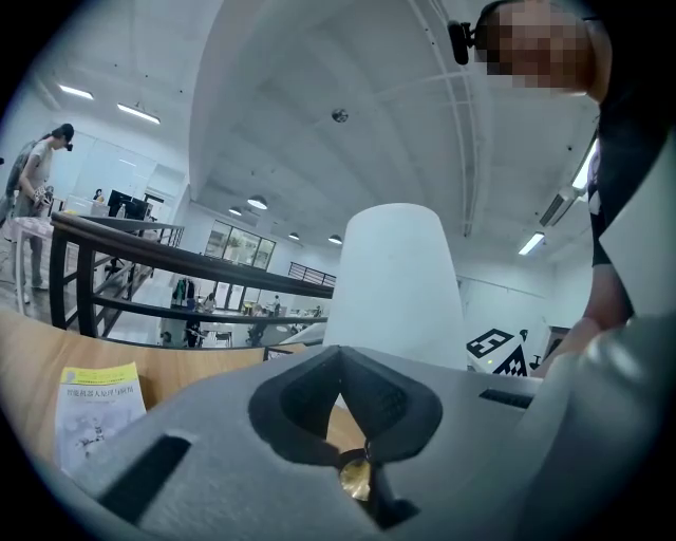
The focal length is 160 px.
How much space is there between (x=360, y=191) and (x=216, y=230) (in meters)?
6.74

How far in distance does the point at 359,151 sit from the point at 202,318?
3.76m

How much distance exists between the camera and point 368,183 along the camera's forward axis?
3987 mm

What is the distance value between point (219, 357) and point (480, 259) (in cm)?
617.2

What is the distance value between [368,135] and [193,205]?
24.321 ft

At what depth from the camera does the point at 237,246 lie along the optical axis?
278.39 inches

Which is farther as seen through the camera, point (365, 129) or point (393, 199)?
point (393, 199)

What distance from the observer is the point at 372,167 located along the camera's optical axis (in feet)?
10.91

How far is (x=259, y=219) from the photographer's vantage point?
661.4cm

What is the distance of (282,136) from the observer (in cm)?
291.2

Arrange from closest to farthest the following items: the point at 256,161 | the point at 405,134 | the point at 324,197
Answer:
the point at 405,134, the point at 256,161, the point at 324,197

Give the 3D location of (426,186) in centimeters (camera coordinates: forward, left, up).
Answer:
(326.6, -210.6, 194.8)

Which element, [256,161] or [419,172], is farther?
[256,161]

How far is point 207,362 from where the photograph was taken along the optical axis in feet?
1.23

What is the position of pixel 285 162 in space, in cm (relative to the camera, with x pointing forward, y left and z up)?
(382.3, 143.5, 293.9)

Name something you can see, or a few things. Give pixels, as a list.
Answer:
- book (97,410)

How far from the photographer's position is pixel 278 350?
23.11 inches

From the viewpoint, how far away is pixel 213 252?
6474 mm
